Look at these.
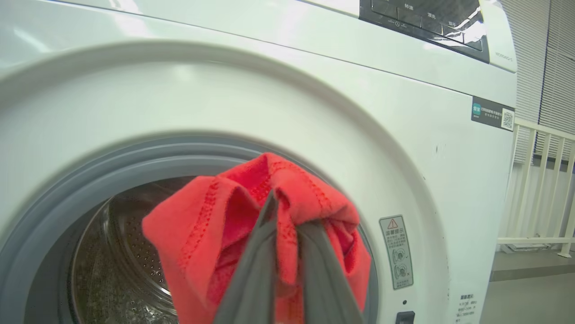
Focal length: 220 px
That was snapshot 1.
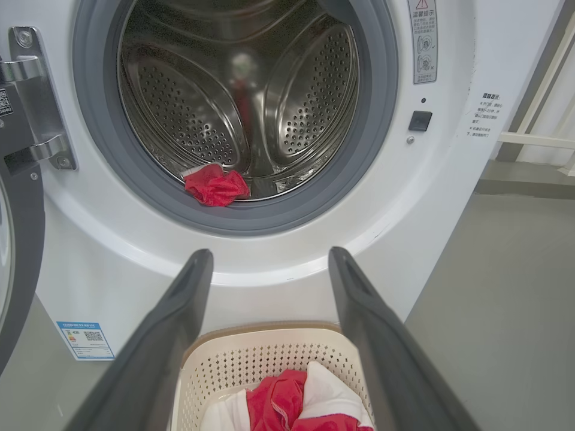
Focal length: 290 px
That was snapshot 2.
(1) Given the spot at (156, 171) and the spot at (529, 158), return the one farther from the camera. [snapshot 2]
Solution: the spot at (529, 158)
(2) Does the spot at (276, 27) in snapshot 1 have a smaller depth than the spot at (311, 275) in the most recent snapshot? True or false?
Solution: true
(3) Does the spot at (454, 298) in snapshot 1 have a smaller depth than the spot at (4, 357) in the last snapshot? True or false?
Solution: true
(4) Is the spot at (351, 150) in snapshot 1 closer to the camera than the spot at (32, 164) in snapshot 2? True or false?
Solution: true
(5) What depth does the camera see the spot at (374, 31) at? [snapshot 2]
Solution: 264 millimetres
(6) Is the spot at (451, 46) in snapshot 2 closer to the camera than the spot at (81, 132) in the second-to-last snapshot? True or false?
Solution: false
